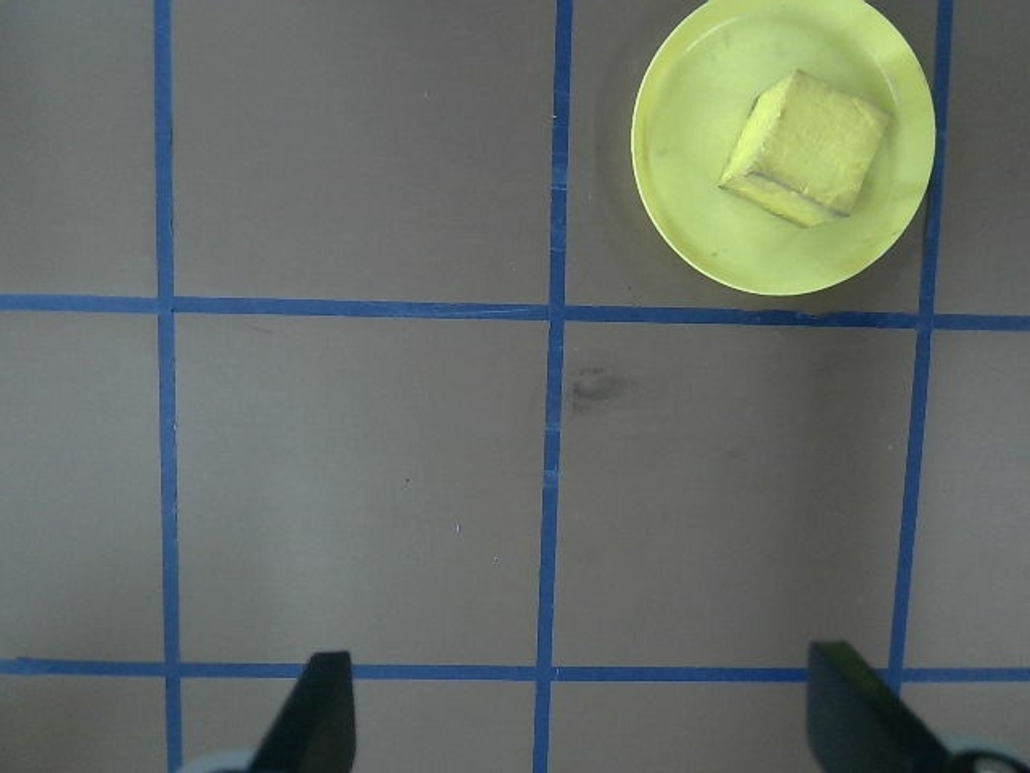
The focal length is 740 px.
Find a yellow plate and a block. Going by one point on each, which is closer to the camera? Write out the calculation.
Yellow plate: pixel (734, 47), depth ~ 45.2 cm
Block: pixel (807, 148), depth ~ 40.2 cm
Comparison: 40.2 < 45.2
Closer: block
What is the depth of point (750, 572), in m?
0.49
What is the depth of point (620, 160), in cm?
46.1
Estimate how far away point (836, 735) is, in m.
0.13
